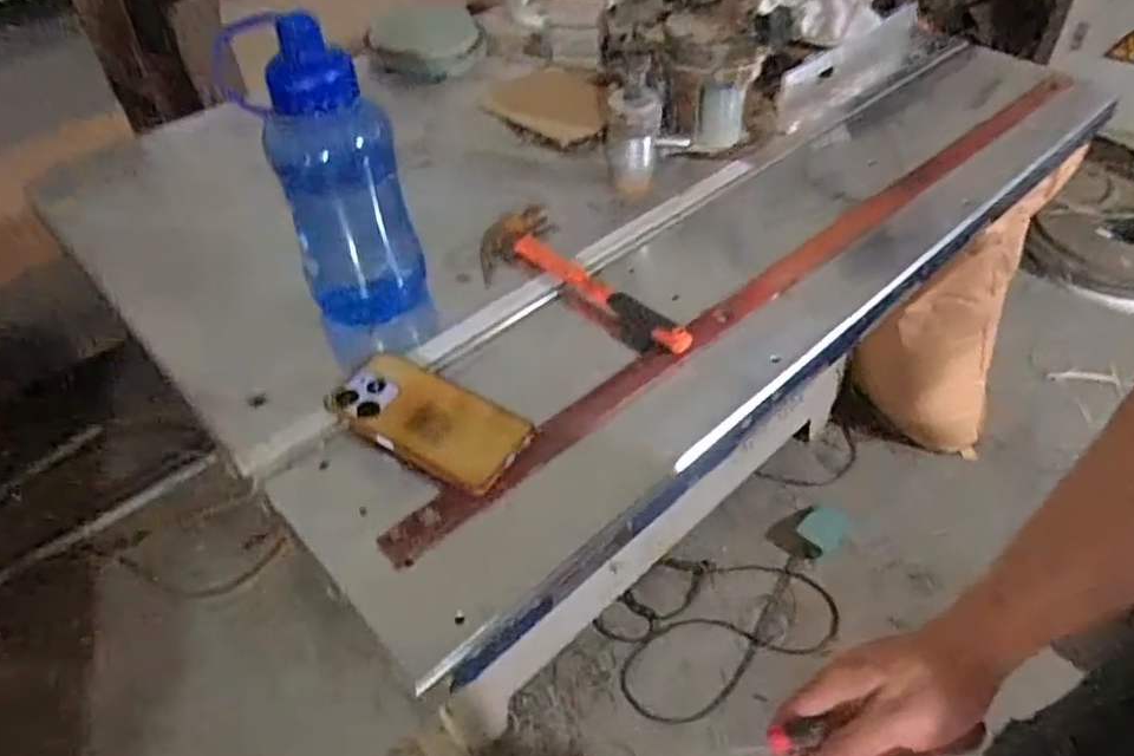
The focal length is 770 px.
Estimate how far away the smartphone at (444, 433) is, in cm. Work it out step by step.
Opposite edges: (345, 380), (510, 467)
True span across the view ≈ 15.5 cm
Apparent span = √((510 − 345)² + (467 − 380)²) = 187 px
Depth = focal length × true span ÷ apparent span = 770 × 15.5 ÷ 187 = 63.8 cm
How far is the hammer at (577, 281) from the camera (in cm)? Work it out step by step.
Opposite edges: (487, 229), (692, 340)
True span across the view ≈ 22.9 cm
Apparent span = √((692 − 487)² + (340 − 229)²) = 233 px
Depth = focal length × true span ÷ apparent span = 770 × 22.9 ÷ 233 = 75.7 cm
